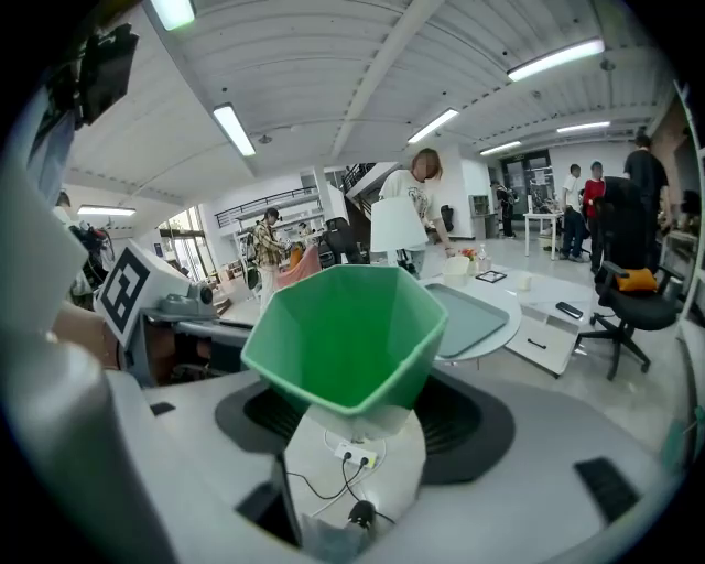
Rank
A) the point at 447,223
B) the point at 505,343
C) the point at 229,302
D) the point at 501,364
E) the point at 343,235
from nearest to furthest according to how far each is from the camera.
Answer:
the point at 505,343 < the point at 501,364 < the point at 343,235 < the point at 229,302 < the point at 447,223

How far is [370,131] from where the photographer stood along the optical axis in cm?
270.4

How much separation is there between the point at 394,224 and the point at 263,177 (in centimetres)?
421.1

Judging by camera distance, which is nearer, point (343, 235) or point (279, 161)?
point (343, 235)

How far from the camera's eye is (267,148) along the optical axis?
2395 mm

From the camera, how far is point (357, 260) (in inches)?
94.31

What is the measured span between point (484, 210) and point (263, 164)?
5.970m

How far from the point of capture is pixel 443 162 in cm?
402.0

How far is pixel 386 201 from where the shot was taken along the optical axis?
50.6cm

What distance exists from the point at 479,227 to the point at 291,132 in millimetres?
5124

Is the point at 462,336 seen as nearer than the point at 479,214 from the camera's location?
Yes

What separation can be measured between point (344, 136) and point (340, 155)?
1.077 m

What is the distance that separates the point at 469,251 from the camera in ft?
4.035

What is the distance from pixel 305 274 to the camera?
7.541 feet

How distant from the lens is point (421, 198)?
115.9 cm

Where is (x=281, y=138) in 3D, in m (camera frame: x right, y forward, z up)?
(-1.347, 2.252, 2.543)

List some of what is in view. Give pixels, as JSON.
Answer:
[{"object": "green faceted cup", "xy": [346, 329]}, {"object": "low white cabinet", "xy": [551, 329]}, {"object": "black office chair", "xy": [628, 297]}]

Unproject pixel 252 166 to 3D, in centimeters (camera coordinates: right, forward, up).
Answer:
(-226.2, 281.9, 247.8)
